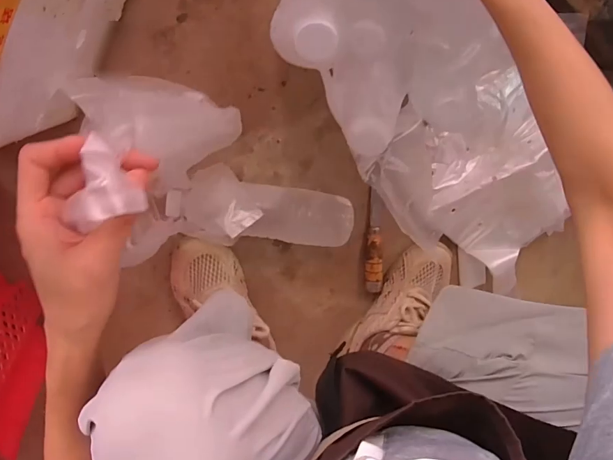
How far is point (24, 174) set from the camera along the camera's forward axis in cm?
18.9

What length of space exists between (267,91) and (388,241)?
27.5 cm

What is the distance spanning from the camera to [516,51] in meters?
0.258

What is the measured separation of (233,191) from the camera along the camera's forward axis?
48.5cm

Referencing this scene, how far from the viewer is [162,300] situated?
56.0cm

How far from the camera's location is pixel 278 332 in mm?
626

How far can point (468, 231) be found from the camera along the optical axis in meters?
0.609

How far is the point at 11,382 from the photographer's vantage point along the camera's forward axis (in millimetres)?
378

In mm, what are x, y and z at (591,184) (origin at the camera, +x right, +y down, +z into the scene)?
(190, -36, 240)

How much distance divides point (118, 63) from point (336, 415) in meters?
0.458

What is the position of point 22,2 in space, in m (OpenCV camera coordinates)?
(-0.183, -0.156, 0.206)

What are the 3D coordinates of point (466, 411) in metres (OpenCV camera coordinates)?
(0.105, 0.116, 0.249)

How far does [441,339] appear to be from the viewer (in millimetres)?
465

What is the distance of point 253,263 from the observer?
0.585 meters
